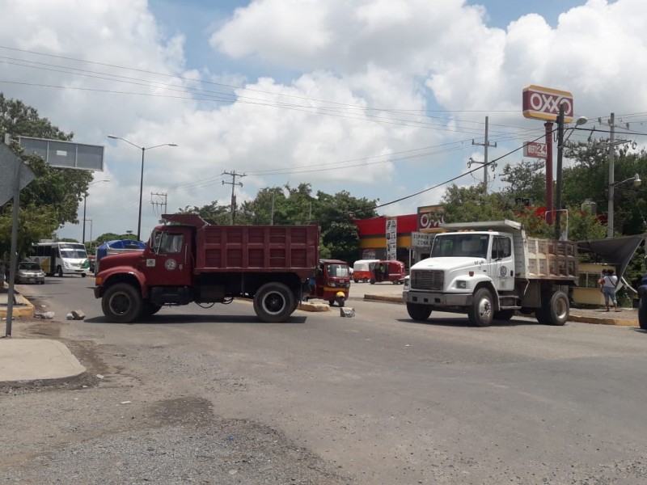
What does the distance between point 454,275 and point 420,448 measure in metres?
11.0

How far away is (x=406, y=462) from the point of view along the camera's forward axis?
514cm

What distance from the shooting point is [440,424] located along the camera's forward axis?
6.24 meters

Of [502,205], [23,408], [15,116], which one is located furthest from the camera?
[15,116]

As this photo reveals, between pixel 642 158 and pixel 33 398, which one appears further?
pixel 642 158

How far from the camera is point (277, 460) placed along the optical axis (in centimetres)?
514

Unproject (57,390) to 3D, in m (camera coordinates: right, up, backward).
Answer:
(-3.24, -1.80, -7.77)

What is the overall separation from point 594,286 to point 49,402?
20.9 meters

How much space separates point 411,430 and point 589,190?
45.3 metres

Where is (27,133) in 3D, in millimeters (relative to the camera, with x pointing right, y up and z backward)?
(-25688, 9453, -55312)

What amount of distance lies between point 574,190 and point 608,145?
9.69 metres

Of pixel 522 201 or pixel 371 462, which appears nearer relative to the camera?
pixel 371 462

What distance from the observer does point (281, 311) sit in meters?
16.1

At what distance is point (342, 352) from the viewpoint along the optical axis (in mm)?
11180

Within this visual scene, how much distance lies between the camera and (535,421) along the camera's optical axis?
641 cm

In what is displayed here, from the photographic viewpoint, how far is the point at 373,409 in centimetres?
685

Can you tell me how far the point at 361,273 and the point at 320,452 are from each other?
158 ft

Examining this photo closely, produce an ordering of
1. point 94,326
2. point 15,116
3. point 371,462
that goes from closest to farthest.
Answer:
point 371,462
point 94,326
point 15,116

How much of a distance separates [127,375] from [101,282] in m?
7.48

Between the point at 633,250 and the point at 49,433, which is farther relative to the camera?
the point at 633,250

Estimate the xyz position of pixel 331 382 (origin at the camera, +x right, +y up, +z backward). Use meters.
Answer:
(0.11, -1.85, -8.39)

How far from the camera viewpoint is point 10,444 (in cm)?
554

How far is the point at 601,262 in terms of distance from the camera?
78.2 feet
